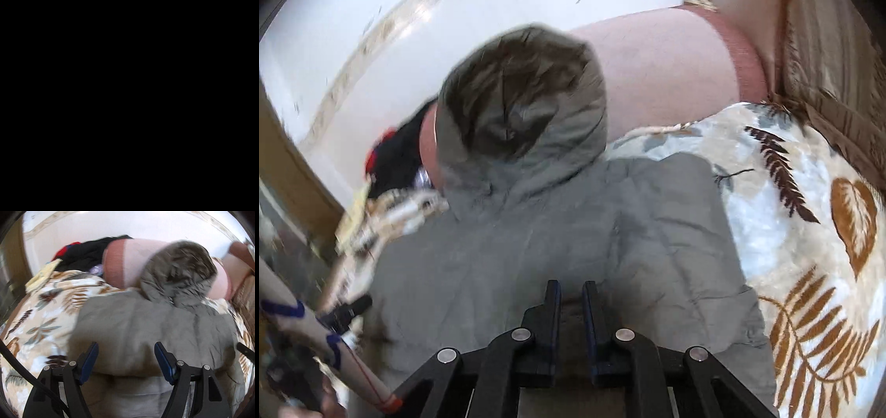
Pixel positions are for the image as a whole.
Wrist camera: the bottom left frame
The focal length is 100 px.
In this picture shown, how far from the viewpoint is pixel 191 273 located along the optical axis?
0.985ft

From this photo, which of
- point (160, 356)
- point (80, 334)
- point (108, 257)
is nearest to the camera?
point (160, 356)

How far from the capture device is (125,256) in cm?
35.0

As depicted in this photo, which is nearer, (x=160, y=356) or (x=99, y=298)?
(x=160, y=356)

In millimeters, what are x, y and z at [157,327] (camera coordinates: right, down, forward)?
(56, 17, 175)

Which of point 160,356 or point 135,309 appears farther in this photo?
point 135,309

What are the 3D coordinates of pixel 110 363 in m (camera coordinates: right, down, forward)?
(-0.025, 0.069, 0.135)

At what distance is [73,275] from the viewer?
38.4cm

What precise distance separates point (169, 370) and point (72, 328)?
248 millimetres

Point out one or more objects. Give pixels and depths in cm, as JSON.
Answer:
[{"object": "grey hooded jacket", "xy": [143, 322], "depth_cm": 18.3}]

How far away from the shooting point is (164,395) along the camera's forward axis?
0.123 m

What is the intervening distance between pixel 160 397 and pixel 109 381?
9.5 centimetres

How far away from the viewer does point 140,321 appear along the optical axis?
0.184 m

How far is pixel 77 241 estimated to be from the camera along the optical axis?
471 millimetres

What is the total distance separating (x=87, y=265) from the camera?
42.0cm

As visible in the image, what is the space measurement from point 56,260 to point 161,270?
60.4 centimetres

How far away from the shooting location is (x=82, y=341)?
16.2cm

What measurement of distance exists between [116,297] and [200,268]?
0.340m
